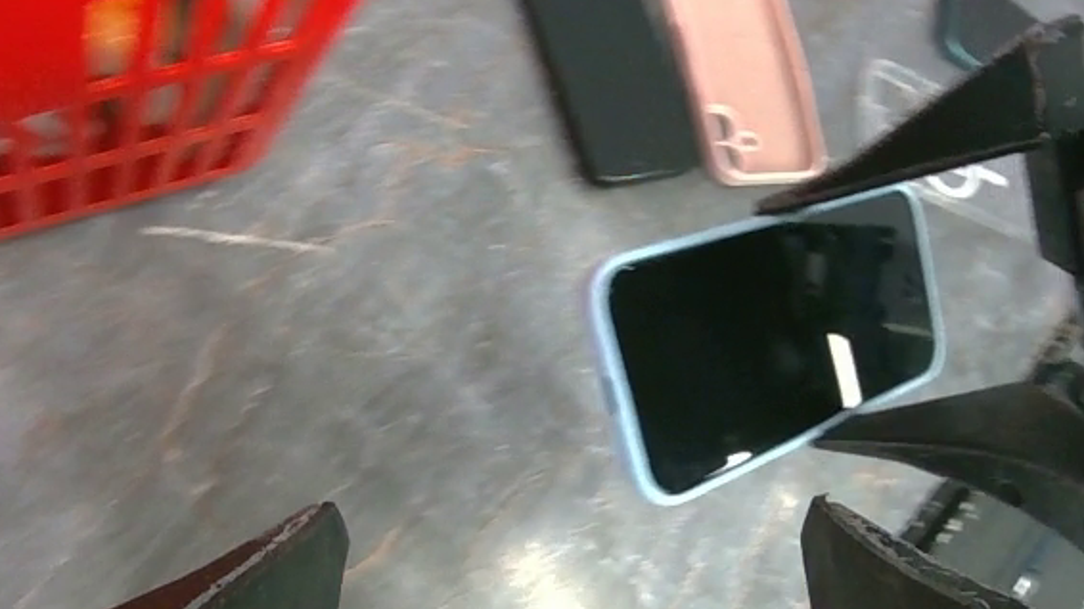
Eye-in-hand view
Input: I'm about to grab the black phone seen at (765, 318). How wide is it in m? Format: JSON
Output: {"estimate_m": 0.073}
Input: distance the black phone seen at (765, 318) and the dark phone seen at (602, 46)
[m] Format: JSON
Output: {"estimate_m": 0.225}
